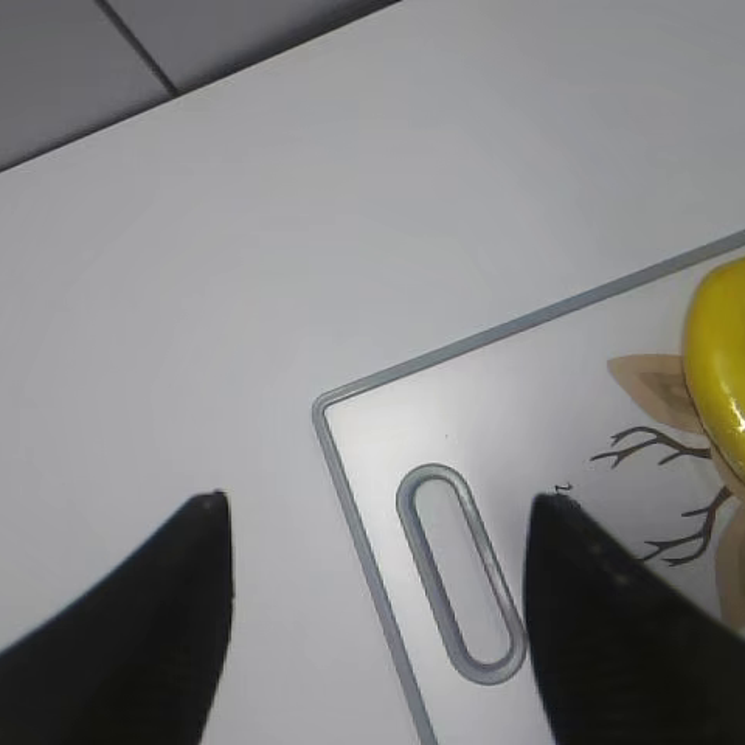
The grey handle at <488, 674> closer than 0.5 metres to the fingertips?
Yes

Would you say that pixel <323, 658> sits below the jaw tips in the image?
Yes

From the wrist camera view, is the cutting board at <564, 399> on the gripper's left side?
No

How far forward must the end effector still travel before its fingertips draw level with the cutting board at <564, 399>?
About 260 millimetres

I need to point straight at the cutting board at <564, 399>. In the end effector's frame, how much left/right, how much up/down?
Right 102 millimetres, then down 92 millimetres

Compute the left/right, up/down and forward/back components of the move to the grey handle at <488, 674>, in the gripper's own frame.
Right 59 millimetres, then down 210 millimetres, then forward 195 millimetres

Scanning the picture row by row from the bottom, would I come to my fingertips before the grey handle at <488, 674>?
No

